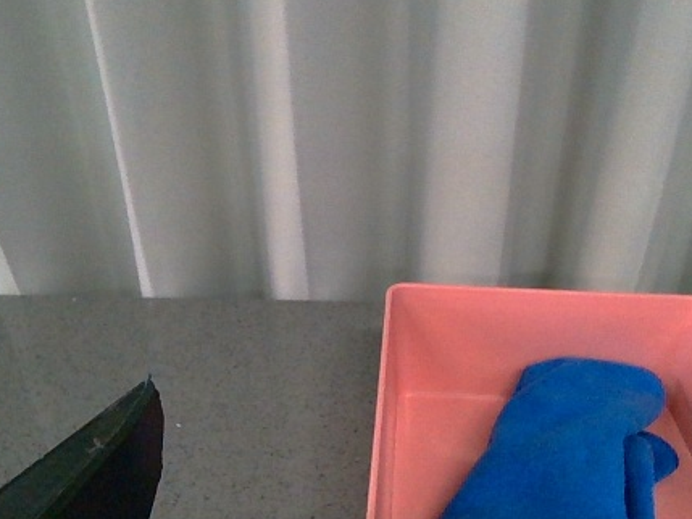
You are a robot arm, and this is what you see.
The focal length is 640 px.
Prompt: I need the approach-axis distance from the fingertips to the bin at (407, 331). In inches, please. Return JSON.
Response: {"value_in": 13.5}

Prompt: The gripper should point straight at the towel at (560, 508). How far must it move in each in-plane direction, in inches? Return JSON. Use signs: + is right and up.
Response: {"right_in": 4.2, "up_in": -9.8}

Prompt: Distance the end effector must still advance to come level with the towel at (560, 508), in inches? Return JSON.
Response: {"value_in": 7.0}

